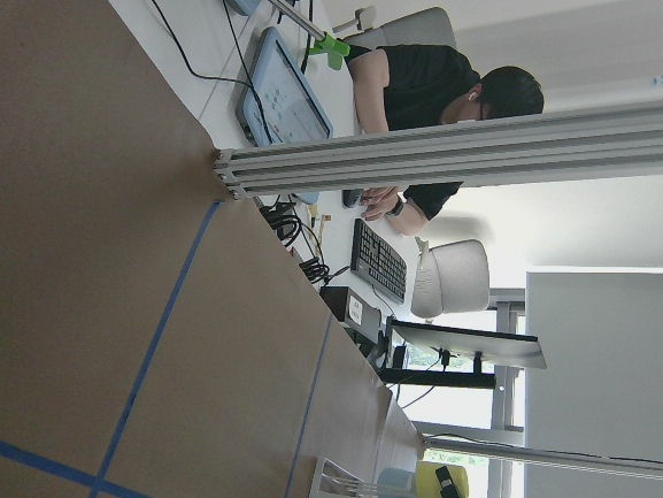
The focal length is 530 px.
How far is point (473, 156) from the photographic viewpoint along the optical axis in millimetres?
559

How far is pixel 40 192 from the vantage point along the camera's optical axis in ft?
1.49

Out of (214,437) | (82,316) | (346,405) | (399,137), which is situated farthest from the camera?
(346,405)

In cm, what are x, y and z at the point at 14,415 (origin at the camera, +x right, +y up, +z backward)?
(-25.7, -13.5, -42.6)

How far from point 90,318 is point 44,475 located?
0.14 m

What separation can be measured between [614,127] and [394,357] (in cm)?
120.5

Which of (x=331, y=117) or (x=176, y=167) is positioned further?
(x=331, y=117)

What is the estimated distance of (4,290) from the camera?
1.385 feet

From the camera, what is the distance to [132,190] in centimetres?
55.1

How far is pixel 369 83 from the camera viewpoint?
1402 millimetres

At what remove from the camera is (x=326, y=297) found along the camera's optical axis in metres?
1.19

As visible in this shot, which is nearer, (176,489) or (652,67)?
(176,489)

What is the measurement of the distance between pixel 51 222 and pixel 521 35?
2.57m

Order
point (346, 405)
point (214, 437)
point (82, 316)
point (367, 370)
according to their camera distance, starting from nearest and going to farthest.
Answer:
point (82, 316), point (214, 437), point (346, 405), point (367, 370)

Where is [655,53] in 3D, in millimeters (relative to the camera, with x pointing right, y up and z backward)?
(1479, 892, -2457)

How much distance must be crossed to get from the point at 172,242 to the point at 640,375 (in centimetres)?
258.8

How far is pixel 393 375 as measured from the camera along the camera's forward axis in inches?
56.81

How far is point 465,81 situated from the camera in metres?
1.54

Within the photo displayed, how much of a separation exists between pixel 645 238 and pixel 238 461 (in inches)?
97.35

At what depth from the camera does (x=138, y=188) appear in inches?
21.97

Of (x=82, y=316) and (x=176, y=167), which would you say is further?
(x=176, y=167)

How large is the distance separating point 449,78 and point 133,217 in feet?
3.93

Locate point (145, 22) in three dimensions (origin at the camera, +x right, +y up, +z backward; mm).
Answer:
(-250, 305, -716)
